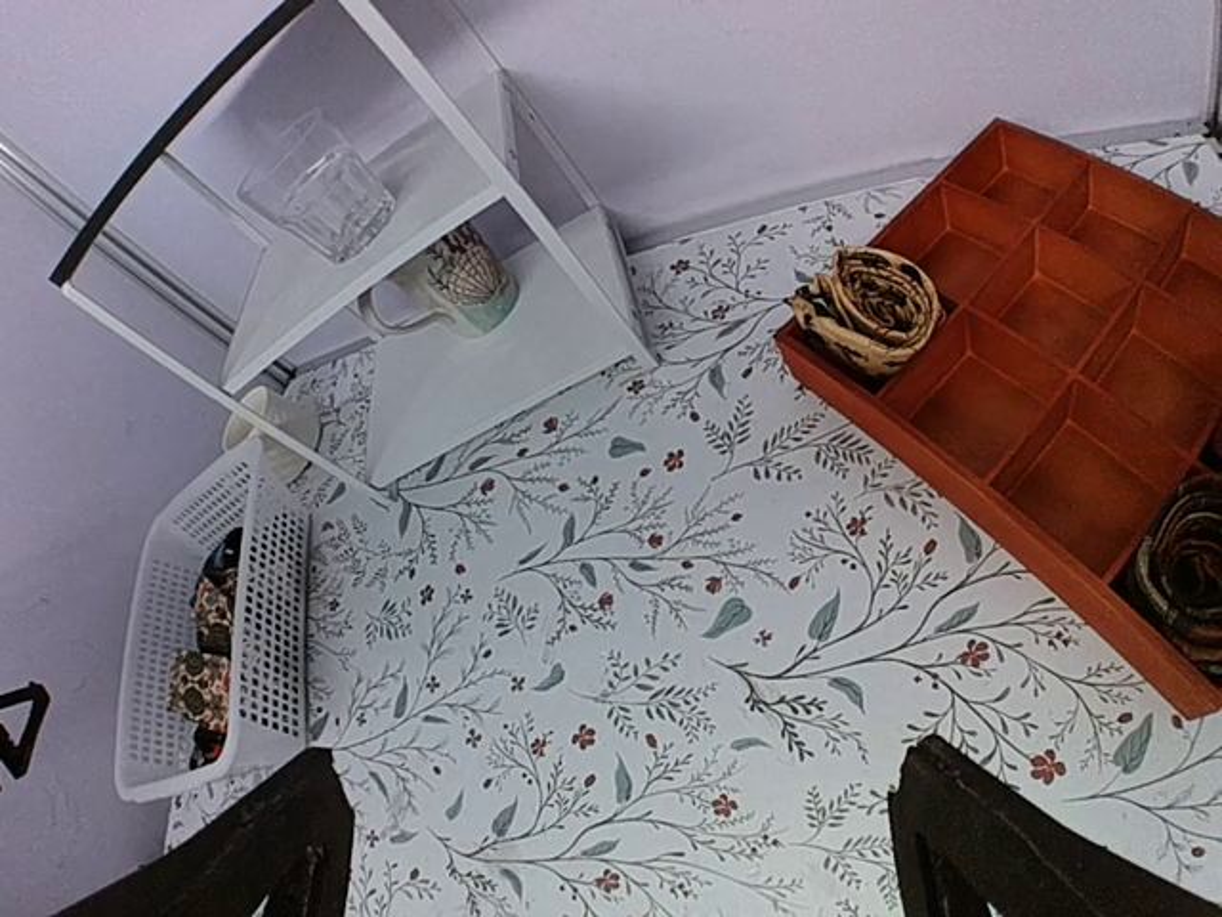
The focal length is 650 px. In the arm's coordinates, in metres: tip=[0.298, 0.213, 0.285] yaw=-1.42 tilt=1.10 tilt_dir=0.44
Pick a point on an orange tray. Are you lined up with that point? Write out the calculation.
Orange tray: pixel (1058, 405)
Spot straight below the gripper: (872, 798)
Offset right in the image ≈ 0.151 m
Offset up in the image ≈ 0.178 m
Image right, in the arm's axes = (cos(yaw), sin(yaw)) = (cos(-1.42), sin(-1.42)) = (0.150, -0.989)
Image up, in the arm's axes = (-sin(yaw), cos(yaw)) = (0.989, 0.150)
Move = offset right · image right + offset up · image up = 0.151 · (0.150, -0.989) + 0.178 · (0.989, 0.150) = (0.199, -0.123) m
Goal = tip + move = (0.298, 0.213) + (0.199, -0.123) = (0.497, 0.090) m
Distance to move = √(0.199² + (-0.123)²) = 0.234 m
Lined up (within 0.02 m)? 0.234 ≥ 0.02, so no
